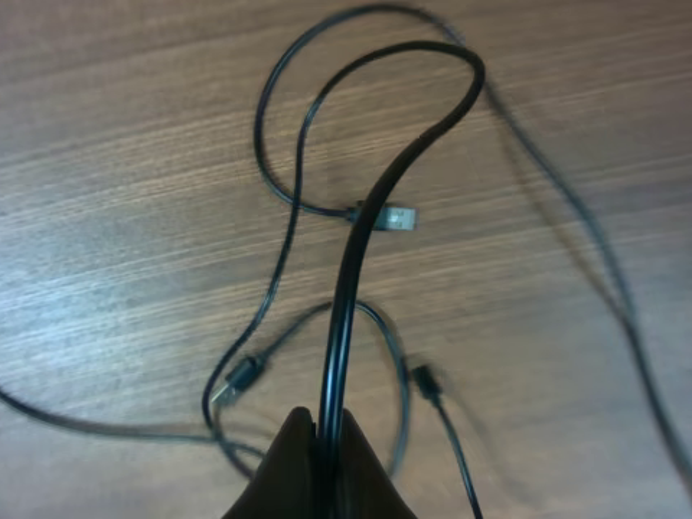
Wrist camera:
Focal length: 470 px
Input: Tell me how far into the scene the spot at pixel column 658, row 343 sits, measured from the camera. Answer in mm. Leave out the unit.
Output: 251
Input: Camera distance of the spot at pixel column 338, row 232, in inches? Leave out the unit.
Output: 9.8
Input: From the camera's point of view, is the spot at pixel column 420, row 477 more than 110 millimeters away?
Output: Yes.
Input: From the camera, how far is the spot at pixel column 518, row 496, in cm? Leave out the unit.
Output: 24.4
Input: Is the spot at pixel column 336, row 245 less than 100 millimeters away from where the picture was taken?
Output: No.
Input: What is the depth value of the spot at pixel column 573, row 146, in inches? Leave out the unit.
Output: 10.1
